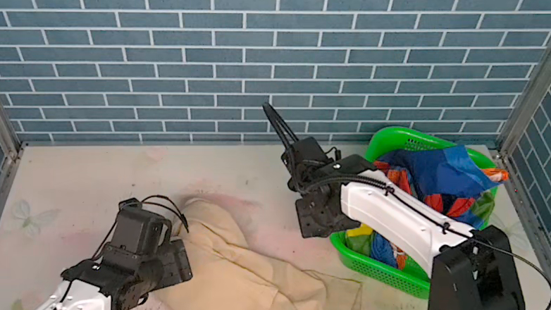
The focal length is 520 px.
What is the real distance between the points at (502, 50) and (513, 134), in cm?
25.7
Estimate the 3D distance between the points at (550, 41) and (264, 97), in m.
0.601
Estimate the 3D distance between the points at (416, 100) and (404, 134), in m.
0.101
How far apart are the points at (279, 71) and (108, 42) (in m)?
0.360
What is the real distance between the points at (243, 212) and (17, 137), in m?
0.596
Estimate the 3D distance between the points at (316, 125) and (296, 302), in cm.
47.4
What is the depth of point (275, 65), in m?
1.110
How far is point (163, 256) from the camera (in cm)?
80.5
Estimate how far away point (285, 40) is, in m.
1.057
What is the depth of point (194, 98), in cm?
118.3
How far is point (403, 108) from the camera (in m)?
1.201
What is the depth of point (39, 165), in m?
1.216
